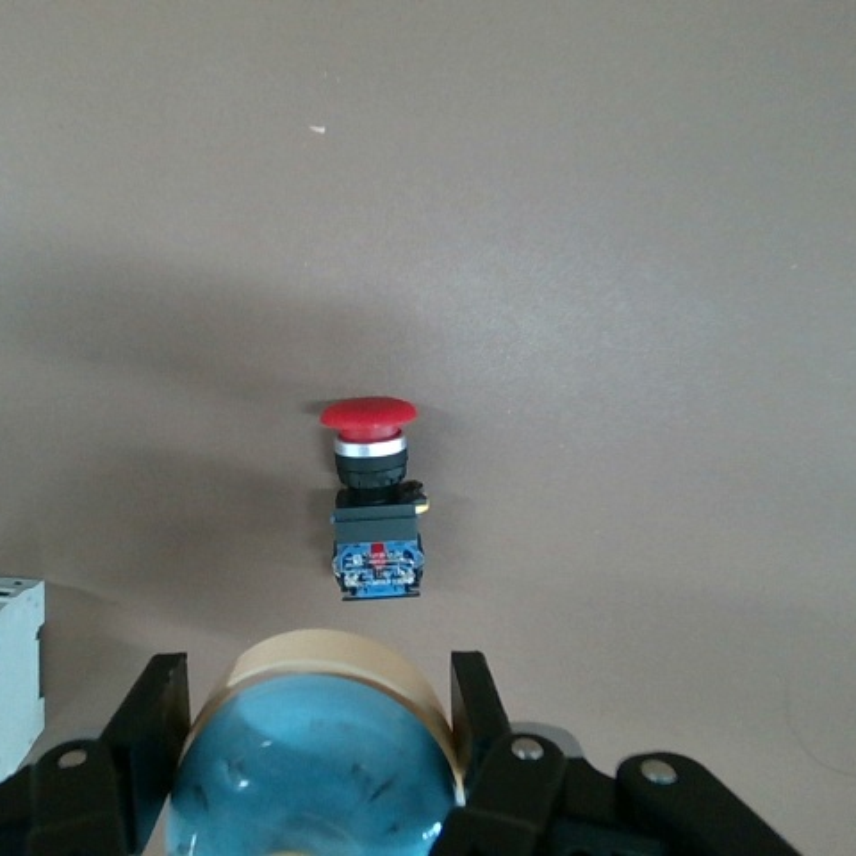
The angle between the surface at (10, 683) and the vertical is 0 deg.
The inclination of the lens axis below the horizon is 80 deg.
